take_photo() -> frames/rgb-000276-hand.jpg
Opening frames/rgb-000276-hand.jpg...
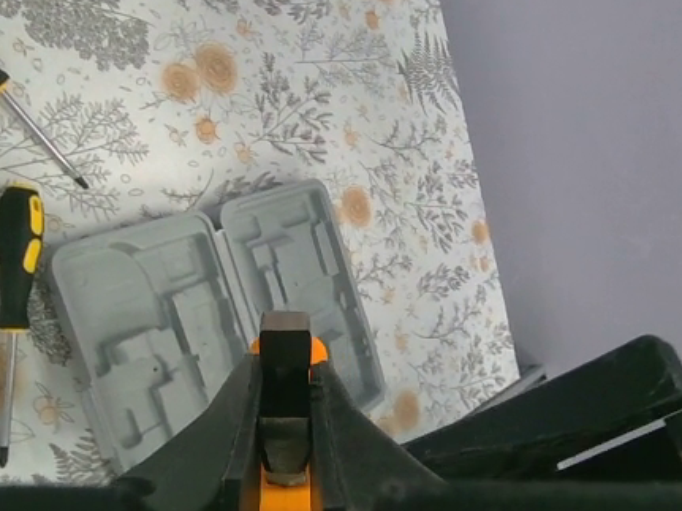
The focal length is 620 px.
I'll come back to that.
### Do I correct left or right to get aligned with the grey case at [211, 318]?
left

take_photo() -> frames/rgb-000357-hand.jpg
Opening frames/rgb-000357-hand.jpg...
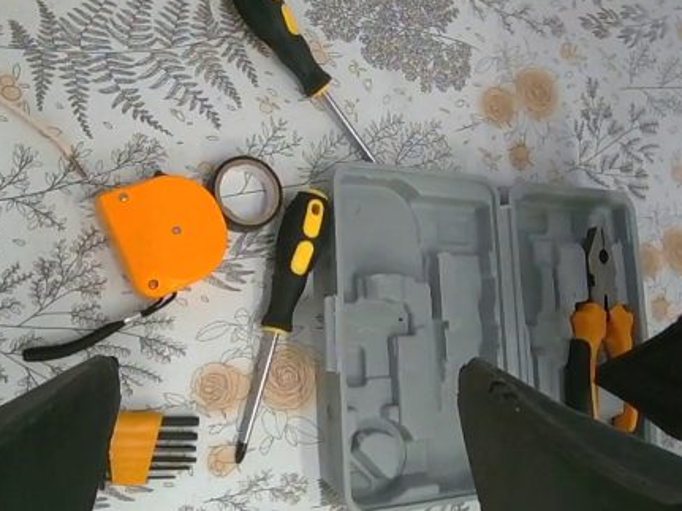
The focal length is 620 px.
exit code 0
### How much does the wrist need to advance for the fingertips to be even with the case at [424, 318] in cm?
14.7

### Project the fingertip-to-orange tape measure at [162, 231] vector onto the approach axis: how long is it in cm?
14.4

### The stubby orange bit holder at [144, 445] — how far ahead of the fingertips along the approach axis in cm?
5.9

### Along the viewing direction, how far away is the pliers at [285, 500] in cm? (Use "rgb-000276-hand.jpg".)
14.7

